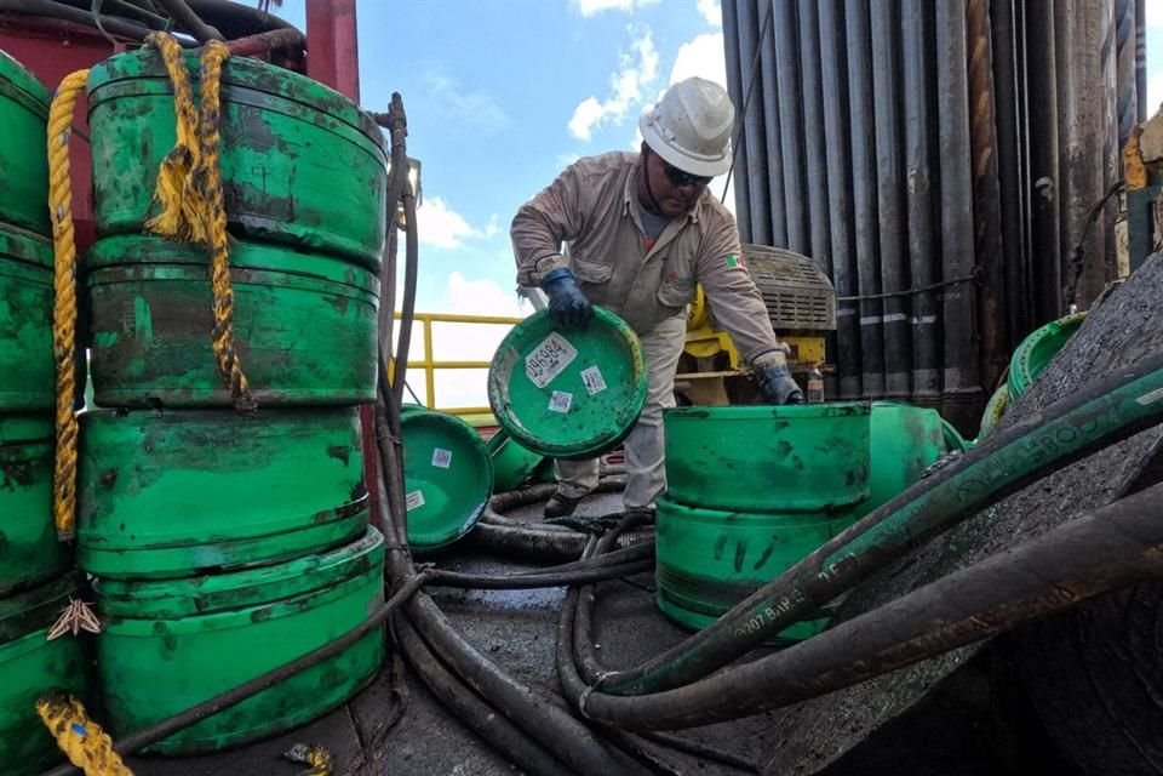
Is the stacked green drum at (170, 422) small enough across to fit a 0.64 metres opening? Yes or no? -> Yes
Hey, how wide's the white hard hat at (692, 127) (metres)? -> 0.27 metres
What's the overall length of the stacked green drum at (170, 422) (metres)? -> 1.14 metres
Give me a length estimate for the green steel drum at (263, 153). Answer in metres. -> 0.51 metres
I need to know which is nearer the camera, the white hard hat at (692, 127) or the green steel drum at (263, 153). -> The green steel drum
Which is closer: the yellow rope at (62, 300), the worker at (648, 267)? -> The yellow rope
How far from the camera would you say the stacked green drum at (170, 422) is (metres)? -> 1.24 metres
